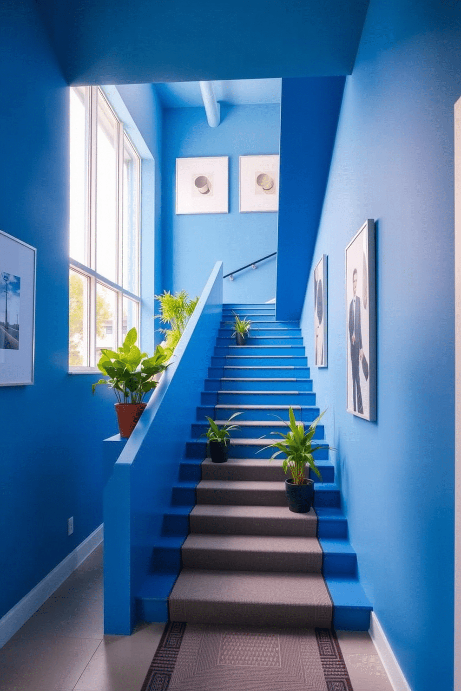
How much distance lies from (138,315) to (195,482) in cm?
411

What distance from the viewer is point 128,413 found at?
9.45 ft

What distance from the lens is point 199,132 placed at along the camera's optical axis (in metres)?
7.89

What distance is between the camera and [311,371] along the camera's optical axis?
4.86 m

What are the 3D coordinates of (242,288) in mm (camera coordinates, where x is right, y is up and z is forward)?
(202, 936, 7836)

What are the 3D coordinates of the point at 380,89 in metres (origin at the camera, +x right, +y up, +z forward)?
(0.74, 1.26, 2.34)

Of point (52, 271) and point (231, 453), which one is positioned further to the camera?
point (231, 453)

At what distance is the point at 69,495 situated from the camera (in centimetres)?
325

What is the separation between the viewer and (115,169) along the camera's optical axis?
19.6 ft

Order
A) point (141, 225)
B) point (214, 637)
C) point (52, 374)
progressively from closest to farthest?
1. point (214, 637)
2. point (52, 374)
3. point (141, 225)

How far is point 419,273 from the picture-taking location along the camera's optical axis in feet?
5.74

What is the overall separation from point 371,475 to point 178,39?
9.19ft

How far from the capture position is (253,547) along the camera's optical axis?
112 inches

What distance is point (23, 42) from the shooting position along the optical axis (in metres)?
2.64

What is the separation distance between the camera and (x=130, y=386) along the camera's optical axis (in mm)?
2889

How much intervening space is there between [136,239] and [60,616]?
5474 millimetres

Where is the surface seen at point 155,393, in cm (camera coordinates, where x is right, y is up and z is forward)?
(-49, -31, 314)

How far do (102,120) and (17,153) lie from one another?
3415 mm

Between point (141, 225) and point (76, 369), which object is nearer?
point (76, 369)

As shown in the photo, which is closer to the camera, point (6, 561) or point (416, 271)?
point (416, 271)

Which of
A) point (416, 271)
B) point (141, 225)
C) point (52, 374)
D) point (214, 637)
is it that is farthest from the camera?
point (141, 225)

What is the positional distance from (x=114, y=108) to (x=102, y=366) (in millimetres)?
4265

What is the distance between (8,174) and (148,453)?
168 cm
